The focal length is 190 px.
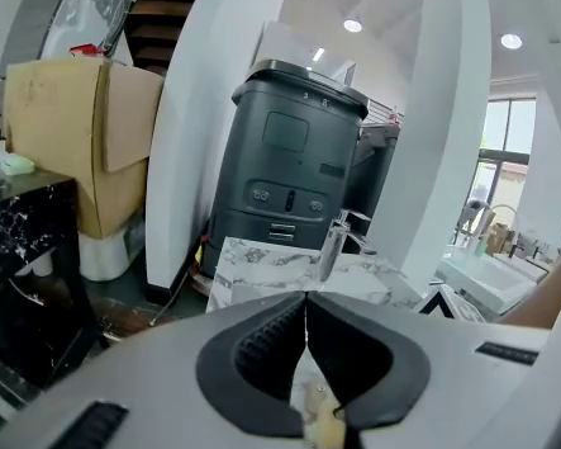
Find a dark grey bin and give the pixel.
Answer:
[290, 168]

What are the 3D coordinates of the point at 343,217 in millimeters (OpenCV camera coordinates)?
(129, -13, 378)

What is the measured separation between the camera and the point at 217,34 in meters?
0.468

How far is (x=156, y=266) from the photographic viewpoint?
0.694m

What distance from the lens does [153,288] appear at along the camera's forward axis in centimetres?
72.2

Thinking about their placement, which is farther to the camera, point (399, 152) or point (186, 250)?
point (186, 250)

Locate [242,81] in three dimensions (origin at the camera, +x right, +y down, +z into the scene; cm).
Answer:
(-31.7, -106.8, 121.5)

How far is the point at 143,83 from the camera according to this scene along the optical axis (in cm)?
37.8

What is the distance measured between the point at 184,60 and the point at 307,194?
635mm

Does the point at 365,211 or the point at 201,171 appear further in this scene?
the point at 365,211

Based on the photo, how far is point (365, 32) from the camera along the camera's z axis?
9.920 feet

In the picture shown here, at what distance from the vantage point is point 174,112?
0.498m

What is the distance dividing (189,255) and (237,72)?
3.637 ft

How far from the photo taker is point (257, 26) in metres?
0.966

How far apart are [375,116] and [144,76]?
18.580ft

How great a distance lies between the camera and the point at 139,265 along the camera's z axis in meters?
0.930

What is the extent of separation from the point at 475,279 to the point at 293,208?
29.57 inches

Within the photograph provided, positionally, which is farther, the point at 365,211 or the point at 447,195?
the point at 365,211
